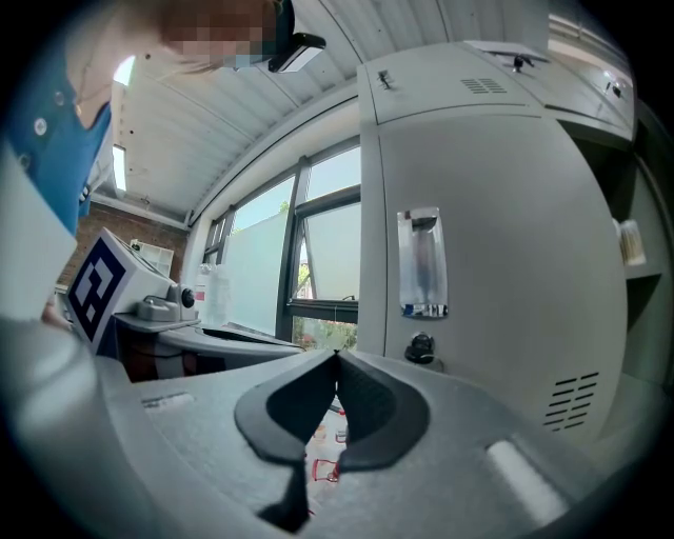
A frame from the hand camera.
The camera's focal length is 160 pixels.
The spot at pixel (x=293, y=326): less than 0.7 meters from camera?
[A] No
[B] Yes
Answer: A
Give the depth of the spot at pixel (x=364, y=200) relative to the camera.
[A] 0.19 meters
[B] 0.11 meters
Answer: A
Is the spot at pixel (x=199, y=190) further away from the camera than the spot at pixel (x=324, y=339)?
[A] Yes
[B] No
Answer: A
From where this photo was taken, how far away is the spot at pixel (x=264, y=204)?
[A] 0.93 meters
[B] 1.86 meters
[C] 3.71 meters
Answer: B
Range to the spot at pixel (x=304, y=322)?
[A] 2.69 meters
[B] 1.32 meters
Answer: B
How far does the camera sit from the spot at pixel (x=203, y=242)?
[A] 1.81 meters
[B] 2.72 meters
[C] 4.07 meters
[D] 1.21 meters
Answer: B
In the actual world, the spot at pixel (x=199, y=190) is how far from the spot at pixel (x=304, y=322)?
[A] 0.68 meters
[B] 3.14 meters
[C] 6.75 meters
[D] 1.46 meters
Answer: B
